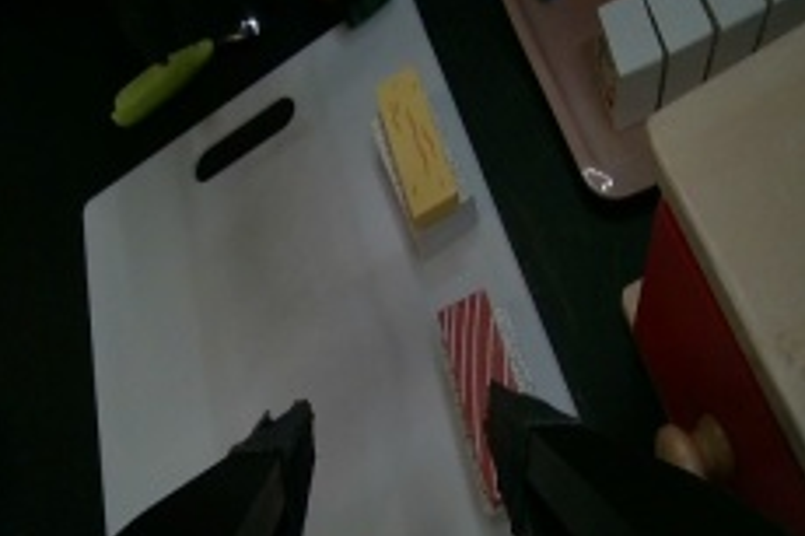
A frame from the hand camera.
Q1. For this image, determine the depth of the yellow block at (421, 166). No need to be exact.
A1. Roughly 0.29m from the viewpoint.

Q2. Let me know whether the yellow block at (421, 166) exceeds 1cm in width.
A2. yep

